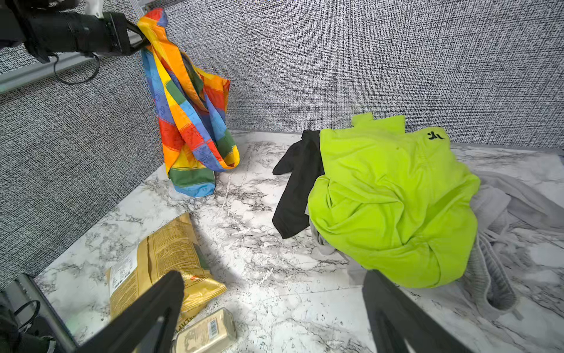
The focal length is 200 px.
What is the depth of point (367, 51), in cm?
51.6
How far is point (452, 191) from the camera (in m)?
0.323
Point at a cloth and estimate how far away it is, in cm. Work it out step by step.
Pixel: (189, 92)
Opposite edges: (156, 107), (228, 91)
Span in pixels = √((228 - 156)² + (107 - 91)²) = 74 px
Physical span ≈ 18.3 cm
Depth = focal length × physical span / span in pixels = 200 × 18.3 / 74 = 49.5 cm
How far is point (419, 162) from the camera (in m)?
0.355
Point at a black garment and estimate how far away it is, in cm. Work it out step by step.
Pixel: (300, 161)
Opposite edges: (298, 141), (298, 232)
Span in pixels = 232 - 141 = 91 px
Physical span ≈ 23.7 cm
Depth = focal length × physical span / span in pixels = 200 × 23.7 / 91 = 52.1 cm
